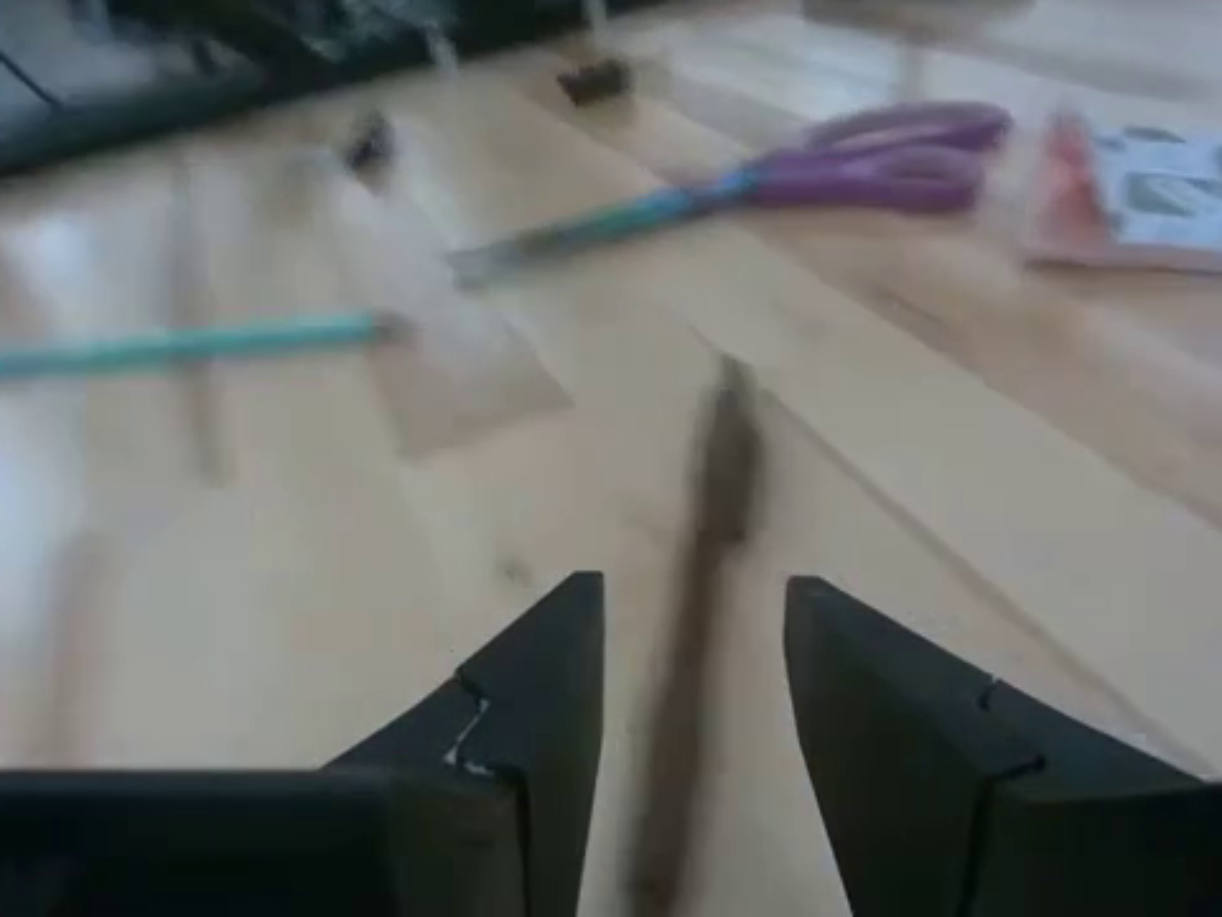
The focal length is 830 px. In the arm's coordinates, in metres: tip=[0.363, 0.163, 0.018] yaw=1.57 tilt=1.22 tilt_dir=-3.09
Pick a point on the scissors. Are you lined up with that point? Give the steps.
Scissors: pixel (889, 156)
Going straight down, the gripper lands at: (718, 766)
Offset right in the image ~ 0.080 m
Offset up in the image ~ 0.226 m
Image right, in the arm's axes = (cos(yaw), sin(yaw)) = (cos(1.57), sin(1.57)) = (0.001, 1.000)
Image up, in the arm's axes = (-sin(yaw), cos(yaw)) = (-1.000, 0.001)
Move = offset right * image right + offset up * image up = 0.080 * (0.001, 1.000) + 0.226 * (-1.000, 0.001) = (-0.226, 0.080) m
Goal = tip + move = (0.363, 0.163) + (-0.226, 0.080) = (0.137, 0.243) m
Distance to move = sqrt((-0.226)**2 + 0.080**2) = 0.240 m
Lined up (within 0.02 m)? 0.240 >= 0.02, so no
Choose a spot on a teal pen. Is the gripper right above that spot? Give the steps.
Teal pen: pixel (87, 357)
Going straight down, the gripper lands at: (718, 766)
Offset right in the image ~ -0.207 m
Offset up in the image ~ 0.170 m
Image right, in the arm's axes = (cos(yaw), sin(yaw)) = (cos(1.57), sin(1.57)) = (0.001, 1.000)
Image up, in the arm's axes = (-sin(yaw), cos(yaw)) = (-1.000, 0.001)
Move = offset right * image right + offset up * image up = -0.207 * (0.001, 1.000) + 0.170 * (-1.000, 0.001) = (-0.170, -0.207) m
Goal = tip + move = (0.363, 0.163) + (-0.170, -0.207) = (0.193, -0.044) m
Distance to move = sqrt((-0.170)**2 + (-0.207)**2) = 0.268 m
Lined up (within 0.02 m)? 0.268 >= 0.02, so no
